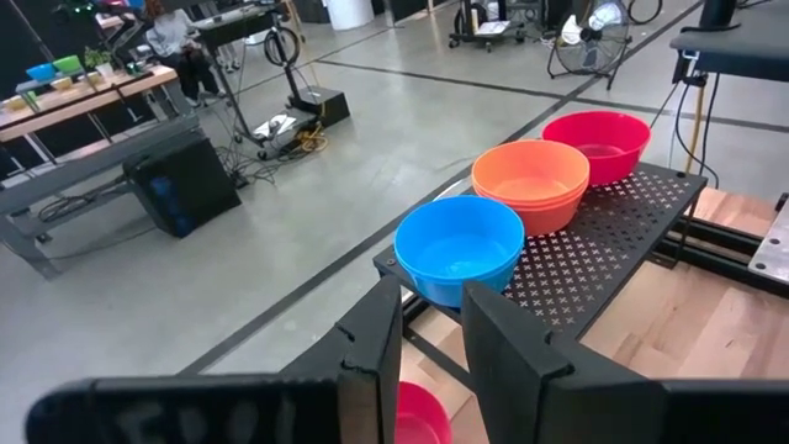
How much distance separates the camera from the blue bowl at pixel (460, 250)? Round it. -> I'd say 41 centimetres.
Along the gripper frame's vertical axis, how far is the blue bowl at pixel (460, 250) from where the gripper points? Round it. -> The gripper should go 11 centimetres down.
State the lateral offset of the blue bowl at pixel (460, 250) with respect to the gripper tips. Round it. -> About 5 centimetres to the right.
